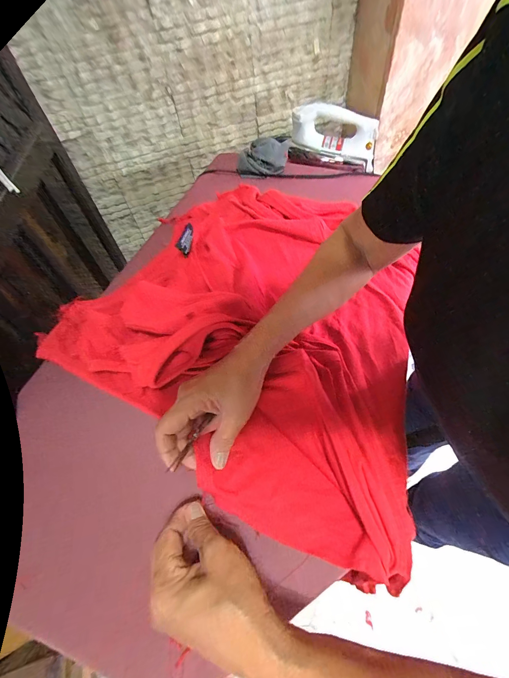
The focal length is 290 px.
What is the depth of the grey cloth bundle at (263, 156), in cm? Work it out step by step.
Edges: (238, 156), (288, 156)
Physical size ≈ 11.0 cm
Apparent size = 288 - 238 = 50 px
Distance = focal length · physical size / apparent size = 290 · 11.0 / 50 = 63.8 cm
